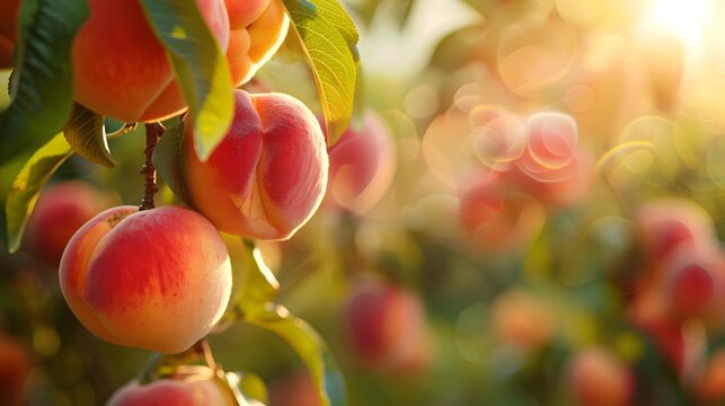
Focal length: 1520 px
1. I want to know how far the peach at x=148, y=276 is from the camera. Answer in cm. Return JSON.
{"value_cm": 62.3}
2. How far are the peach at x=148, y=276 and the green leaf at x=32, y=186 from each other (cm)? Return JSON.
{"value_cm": 8.9}
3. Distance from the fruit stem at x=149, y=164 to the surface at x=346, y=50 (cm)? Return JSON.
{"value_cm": 9.9}
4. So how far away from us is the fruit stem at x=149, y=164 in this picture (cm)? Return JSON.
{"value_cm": 65.4}
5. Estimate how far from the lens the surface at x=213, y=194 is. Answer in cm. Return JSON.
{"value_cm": 63.2}
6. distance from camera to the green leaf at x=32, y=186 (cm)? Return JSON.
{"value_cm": 67.8}
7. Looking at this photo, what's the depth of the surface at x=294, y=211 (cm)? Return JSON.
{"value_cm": 64.9}
